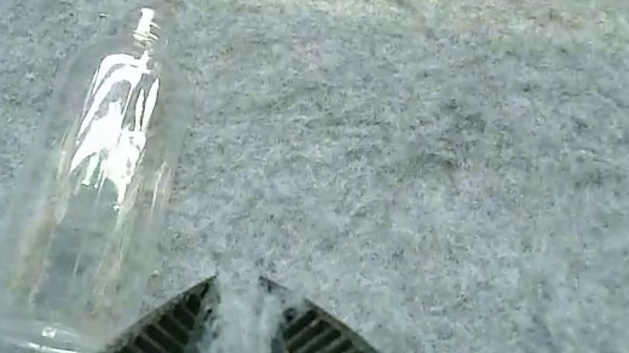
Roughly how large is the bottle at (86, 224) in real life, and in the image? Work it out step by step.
True span ≈ 12.3 cm
Edges: (36, 348), (164, 33)
Span in pixels = √((164 - 36)² + (348 - 33)²) = 340 px
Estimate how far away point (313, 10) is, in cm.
22.2
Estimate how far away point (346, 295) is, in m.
0.174
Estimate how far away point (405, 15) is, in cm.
22.4
